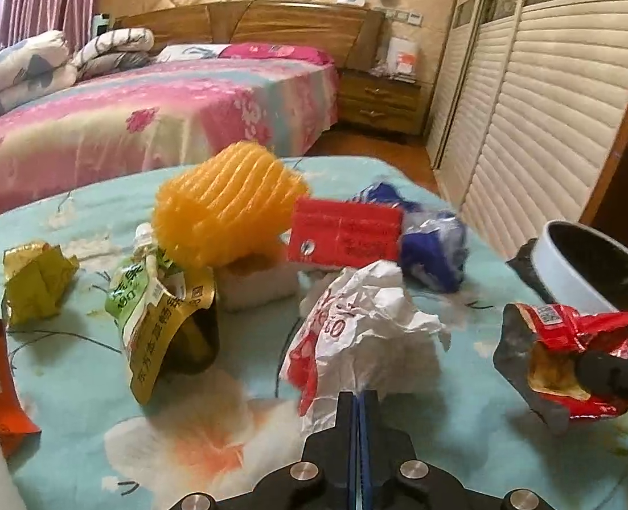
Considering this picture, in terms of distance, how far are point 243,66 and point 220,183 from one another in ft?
4.227

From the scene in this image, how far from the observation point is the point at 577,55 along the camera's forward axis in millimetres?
489

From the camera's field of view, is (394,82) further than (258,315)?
Yes

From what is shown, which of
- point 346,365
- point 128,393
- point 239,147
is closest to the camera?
point 346,365

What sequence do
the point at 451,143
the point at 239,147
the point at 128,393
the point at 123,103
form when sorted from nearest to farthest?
the point at 128,393, the point at 239,147, the point at 123,103, the point at 451,143

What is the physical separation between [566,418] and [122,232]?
0.988 ft

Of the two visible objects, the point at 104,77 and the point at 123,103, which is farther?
the point at 104,77

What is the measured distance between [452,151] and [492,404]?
157.0 centimetres

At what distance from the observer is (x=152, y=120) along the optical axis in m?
0.558

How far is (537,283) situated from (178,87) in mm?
801

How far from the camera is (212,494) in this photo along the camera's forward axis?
0.108m

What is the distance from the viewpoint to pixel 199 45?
74.63 inches

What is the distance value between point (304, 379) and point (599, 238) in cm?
33.6

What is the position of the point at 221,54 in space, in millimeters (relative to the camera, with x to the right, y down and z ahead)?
(-544, -1151, 1746)

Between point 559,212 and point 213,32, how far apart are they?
2.288 metres

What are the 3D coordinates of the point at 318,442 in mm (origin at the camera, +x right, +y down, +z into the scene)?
(0, 48, 83)

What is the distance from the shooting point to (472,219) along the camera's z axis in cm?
107.0

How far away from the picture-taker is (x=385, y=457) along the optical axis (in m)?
0.074

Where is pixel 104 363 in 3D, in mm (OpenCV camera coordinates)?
(-108, 49, 152)

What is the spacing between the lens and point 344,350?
11.6 cm

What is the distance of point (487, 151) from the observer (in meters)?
1.025

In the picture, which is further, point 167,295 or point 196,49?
point 196,49

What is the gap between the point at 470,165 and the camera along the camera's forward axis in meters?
1.208
